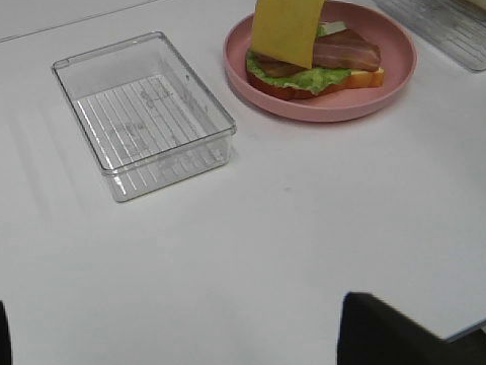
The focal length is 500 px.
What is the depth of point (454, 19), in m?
0.632
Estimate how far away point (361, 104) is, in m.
0.506
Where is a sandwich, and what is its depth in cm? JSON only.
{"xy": [298, 59], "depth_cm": 54.2}
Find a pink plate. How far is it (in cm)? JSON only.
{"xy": [345, 104], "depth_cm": 53.8}
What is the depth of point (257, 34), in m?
0.546
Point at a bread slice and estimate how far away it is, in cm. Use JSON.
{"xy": [360, 79], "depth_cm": 54.7}
